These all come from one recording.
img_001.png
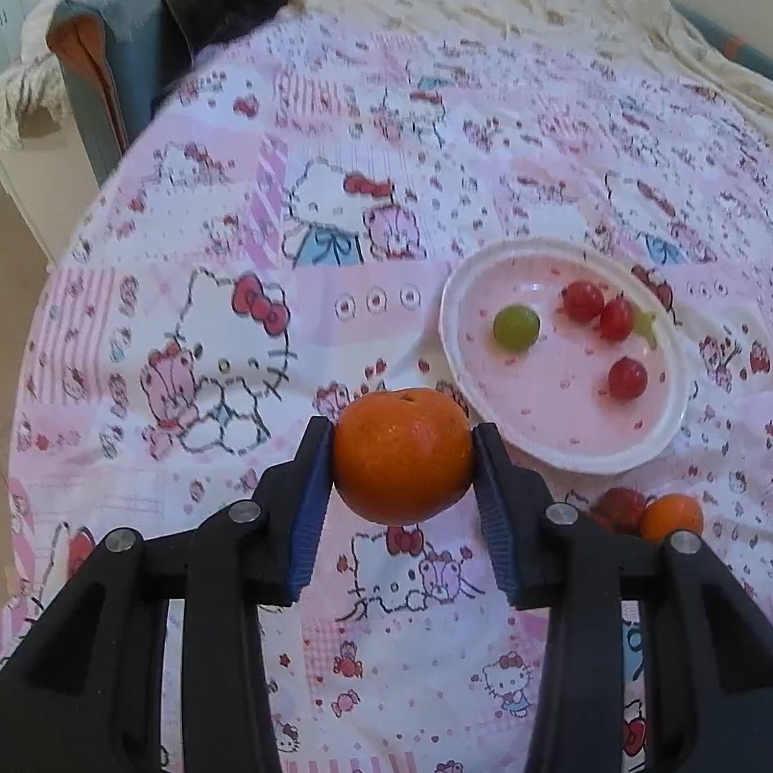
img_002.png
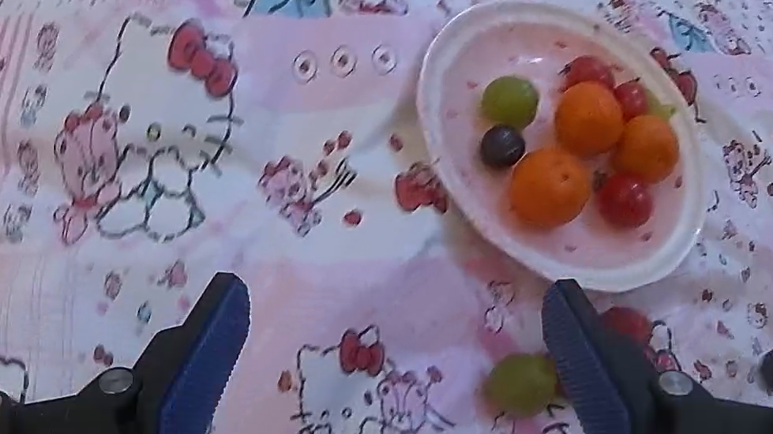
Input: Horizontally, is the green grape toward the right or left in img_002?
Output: right
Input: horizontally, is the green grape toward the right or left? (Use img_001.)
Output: right
